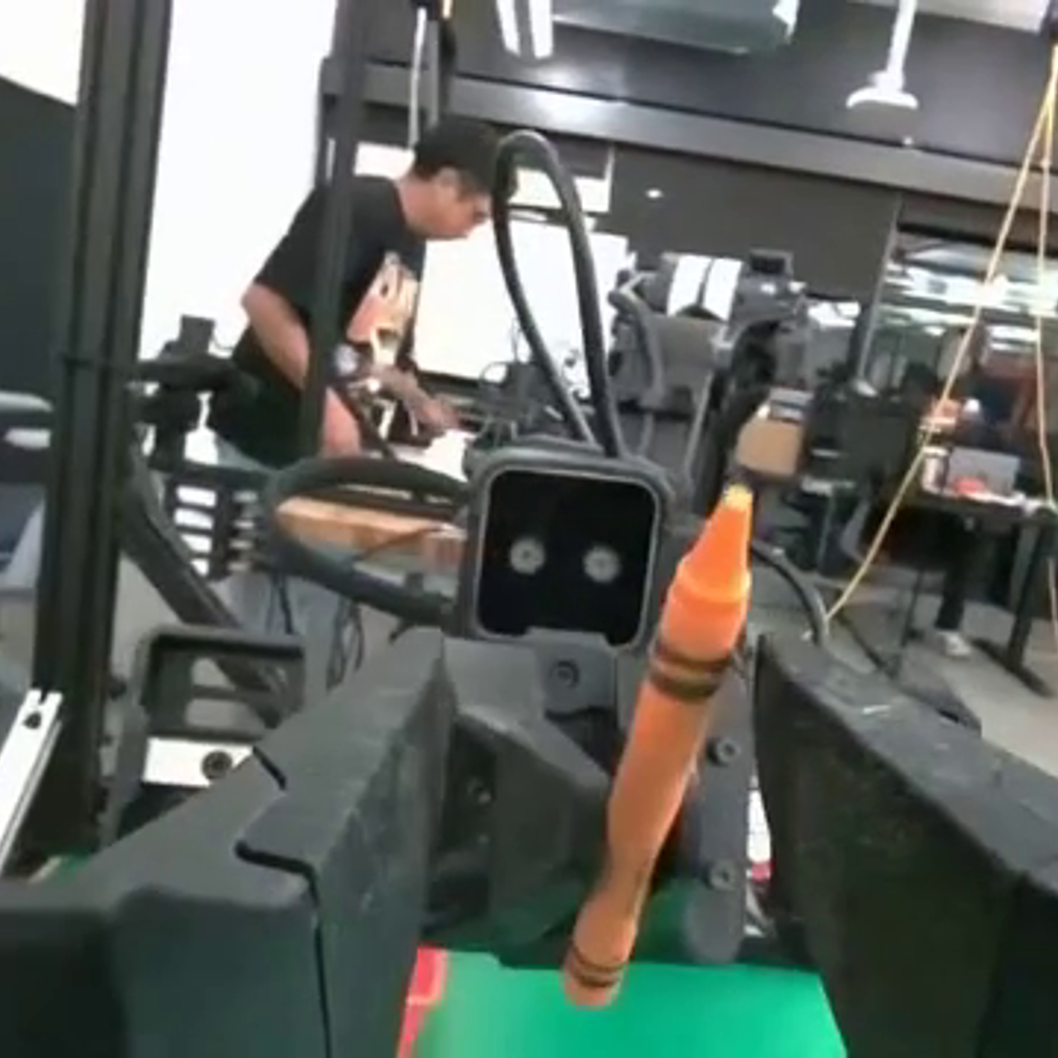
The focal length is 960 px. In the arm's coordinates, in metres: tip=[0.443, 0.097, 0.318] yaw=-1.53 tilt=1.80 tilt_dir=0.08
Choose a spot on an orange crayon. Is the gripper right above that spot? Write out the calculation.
Orange crayon: at (706, 598)
Where the gripper would land: (618, 682)
Error right in the image ≈ 0.007 m
Error up in the image ≈ -0.008 m, after correcting for the viewing angle (in raw pixels, the point is above the landing spot)
Image right, in the arm's axes = (cos(yaw), sin(yaw)) = (cos(-1.53), sin(-1.53)) = (0.041, -0.999)
Image up, in the arm's axes = (-sin(yaw), cos(yaw)) = (0.999, 0.041)
Move = error right × image right + error up × image up = 0.007 × (0.041, -0.999) + (-0.008) × (0.999, 0.041) = (-0.008, -0.007) m
New position = tip + move = (0.443, 0.097) + (-0.008, -0.007) = (0.435, 0.090) m
Length of the move = √((-0.008)² + (-0.007)²) = 0.011 m
Lined up (within 0.02 m)? 0.011 < 0.02, so yes
